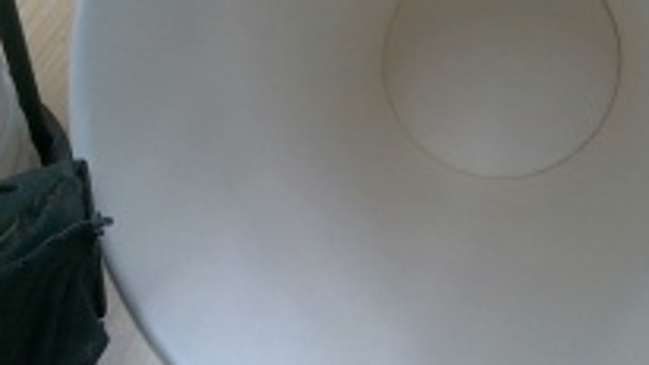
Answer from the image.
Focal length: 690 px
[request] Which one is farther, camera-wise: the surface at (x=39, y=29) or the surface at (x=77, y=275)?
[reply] In terms of distance to the camera, between the surface at (x=39, y=29) and the surface at (x=77, y=275) the larger belongs to the surface at (x=39, y=29).
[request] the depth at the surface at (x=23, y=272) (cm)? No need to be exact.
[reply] The range from the camera to the surface at (x=23, y=272) is 7 centimetres.
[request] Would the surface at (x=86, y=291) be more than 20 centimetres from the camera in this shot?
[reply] No.
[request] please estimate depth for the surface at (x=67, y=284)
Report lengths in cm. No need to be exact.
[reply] As far as I can tell, the surface at (x=67, y=284) is 8 centimetres from the camera.
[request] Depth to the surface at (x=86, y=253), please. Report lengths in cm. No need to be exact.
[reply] The camera sees the surface at (x=86, y=253) at a depth of 8 centimetres.
